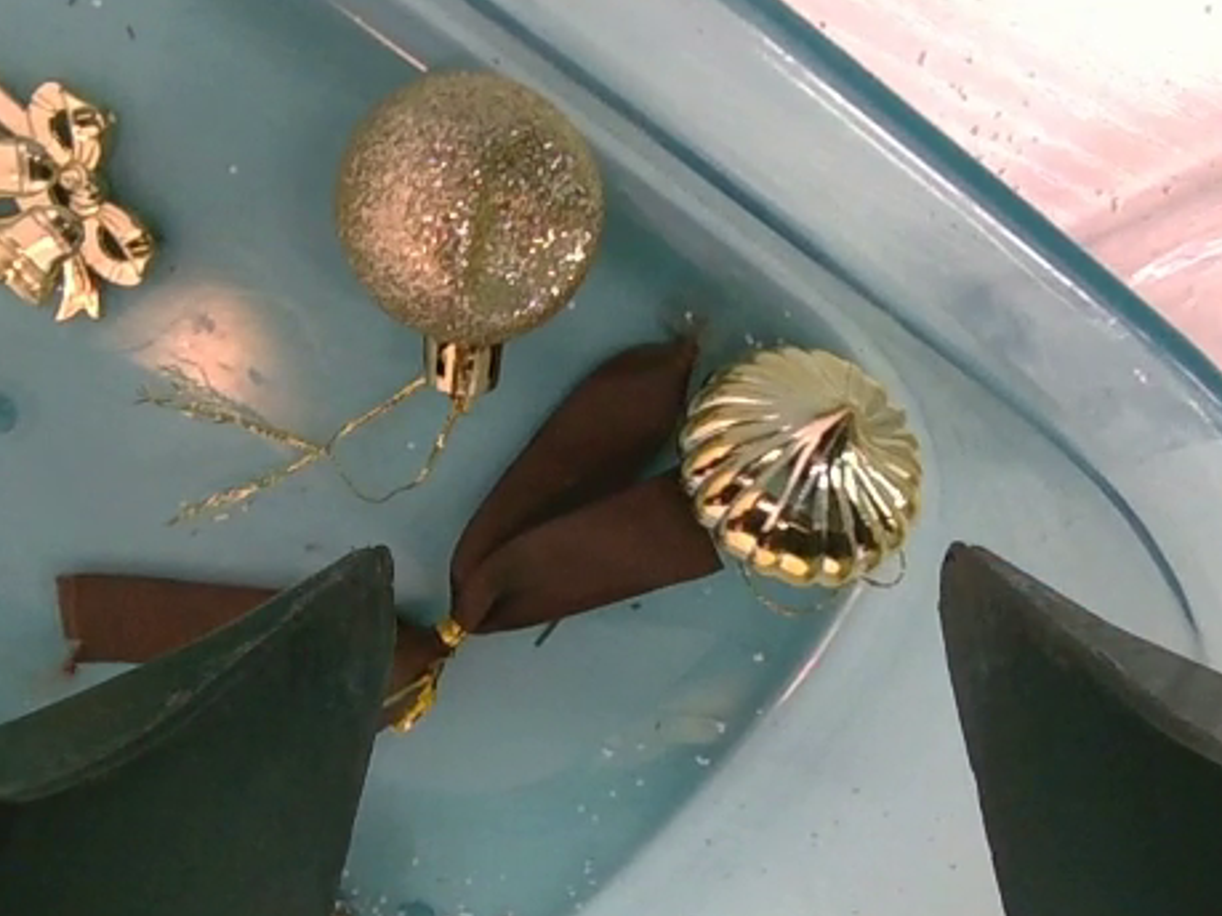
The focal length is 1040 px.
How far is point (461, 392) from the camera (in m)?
0.176
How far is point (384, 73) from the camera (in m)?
0.160
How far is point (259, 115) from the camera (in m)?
0.162
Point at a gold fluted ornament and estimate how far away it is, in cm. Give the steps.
Position in the image: (797, 446)
Edge pixels: (747, 357), (858, 579)
Apparent span = √((858 − 747)² + (579 − 357)²) = 248 px
True span ≈ 3.9 cm
Depth = focal length × true span / apparent span = 1040 × 3.9 / 248 = 16.4 cm
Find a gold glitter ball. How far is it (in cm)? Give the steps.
Position in the image: (472, 209)
Edge pixels: (376, 299), (561, 115)
Apparent span = √((561 − 376)² + (299 − 115)²) = 261 px
True span ≈ 3.7 cm
Depth = focal length × true span / apparent span = 1040 × 3.7 / 261 = 14.7 cm
